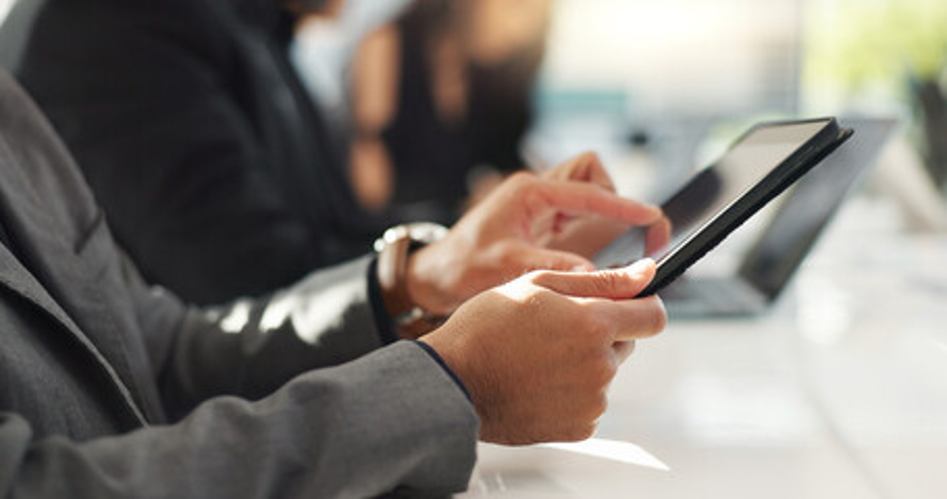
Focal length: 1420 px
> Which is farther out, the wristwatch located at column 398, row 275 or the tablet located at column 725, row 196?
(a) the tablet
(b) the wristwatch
(b) the wristwatch
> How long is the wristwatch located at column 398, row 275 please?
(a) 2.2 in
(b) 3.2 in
(b) 3.2 in
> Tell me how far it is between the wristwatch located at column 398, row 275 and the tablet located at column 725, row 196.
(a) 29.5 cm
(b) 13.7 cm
(a) 29.5 cm
